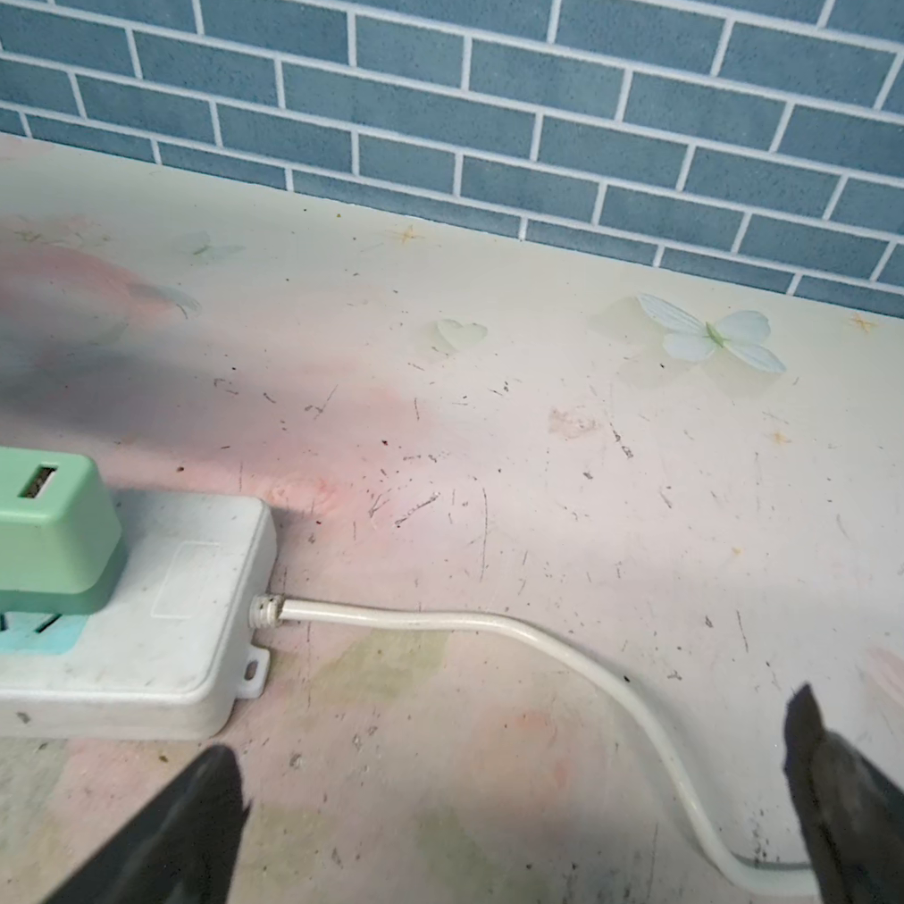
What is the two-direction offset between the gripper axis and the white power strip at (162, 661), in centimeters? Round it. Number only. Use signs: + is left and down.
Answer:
(+11, +6)
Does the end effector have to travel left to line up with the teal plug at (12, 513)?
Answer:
yes
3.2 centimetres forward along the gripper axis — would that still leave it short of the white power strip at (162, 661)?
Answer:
yes
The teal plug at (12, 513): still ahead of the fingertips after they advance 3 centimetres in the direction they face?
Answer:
yes
